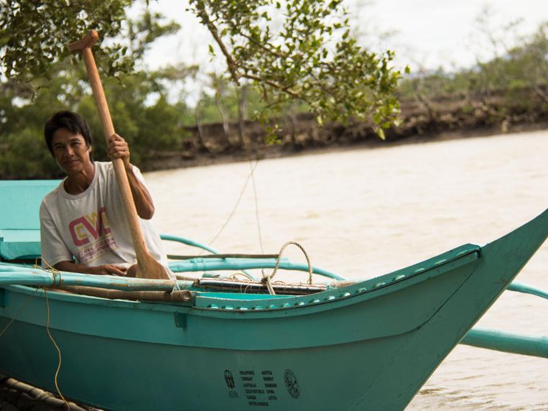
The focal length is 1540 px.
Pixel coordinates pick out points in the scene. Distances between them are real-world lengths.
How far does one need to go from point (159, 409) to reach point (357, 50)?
4733 millimetres

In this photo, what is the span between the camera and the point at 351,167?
149 feet

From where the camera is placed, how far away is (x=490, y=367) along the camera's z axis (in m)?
10.2

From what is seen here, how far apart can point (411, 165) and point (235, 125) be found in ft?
87.3

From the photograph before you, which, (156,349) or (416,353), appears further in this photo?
(156,349)

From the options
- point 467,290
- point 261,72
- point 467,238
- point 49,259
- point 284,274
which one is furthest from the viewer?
point 467,238

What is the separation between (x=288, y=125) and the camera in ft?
212

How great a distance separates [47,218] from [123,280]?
3.70 ft

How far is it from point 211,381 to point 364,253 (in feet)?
46.1

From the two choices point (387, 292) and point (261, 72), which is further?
point (261, 72)

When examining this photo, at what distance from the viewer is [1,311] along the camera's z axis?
7906 mm

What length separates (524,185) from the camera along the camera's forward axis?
30145 millimetres

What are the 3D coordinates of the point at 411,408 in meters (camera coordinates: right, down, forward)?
(0.78, 1.15, 8.71)

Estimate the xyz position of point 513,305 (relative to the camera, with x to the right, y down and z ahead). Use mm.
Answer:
(2064, 862, 13214)

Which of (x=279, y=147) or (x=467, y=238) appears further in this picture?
(x=279, y=147)

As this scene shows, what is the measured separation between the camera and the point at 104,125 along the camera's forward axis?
24.9 feet

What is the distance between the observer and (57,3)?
9644 millimetres

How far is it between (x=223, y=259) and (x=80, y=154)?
2.42m

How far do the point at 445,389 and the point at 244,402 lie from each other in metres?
3.68

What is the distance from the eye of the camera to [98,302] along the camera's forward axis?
21.4 feet

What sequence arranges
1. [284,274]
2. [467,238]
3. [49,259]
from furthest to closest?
[467,238] → [284,274] → [49,259]

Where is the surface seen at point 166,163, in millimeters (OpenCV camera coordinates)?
(-4353, -1709, 62510)

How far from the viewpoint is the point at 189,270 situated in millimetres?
9228
